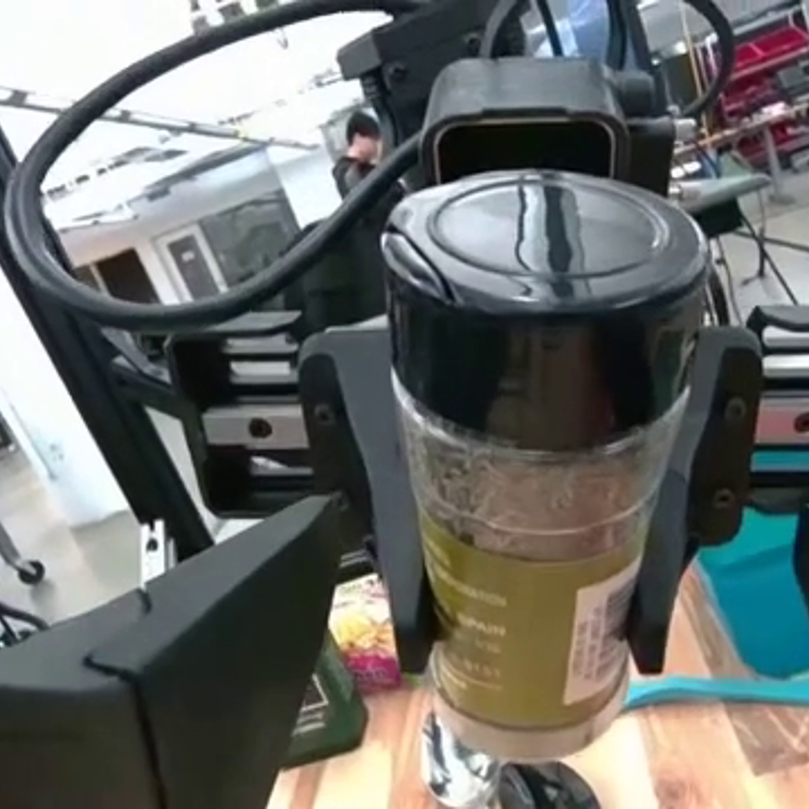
**Question:** I'd like to know the width of the black lid.
**Answer:** 4.0 cm

**Question:** Quick one: depth of the black lid?
**Answer:** 9.1 cm

